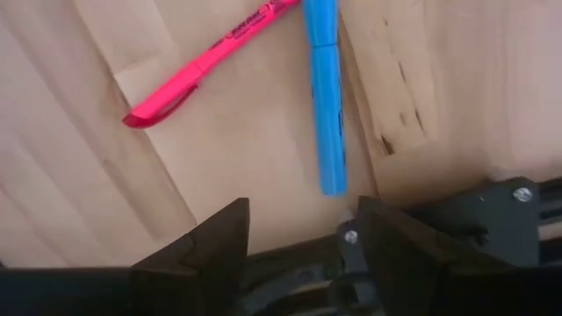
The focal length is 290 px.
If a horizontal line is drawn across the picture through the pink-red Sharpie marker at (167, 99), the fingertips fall below it.
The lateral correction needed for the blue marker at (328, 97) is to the right.
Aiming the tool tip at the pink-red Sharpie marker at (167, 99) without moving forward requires 8.0 cm left and 2.9 cm up.
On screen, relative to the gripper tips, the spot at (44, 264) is lower.
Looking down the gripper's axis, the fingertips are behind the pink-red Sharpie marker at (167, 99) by 8.2 cm.
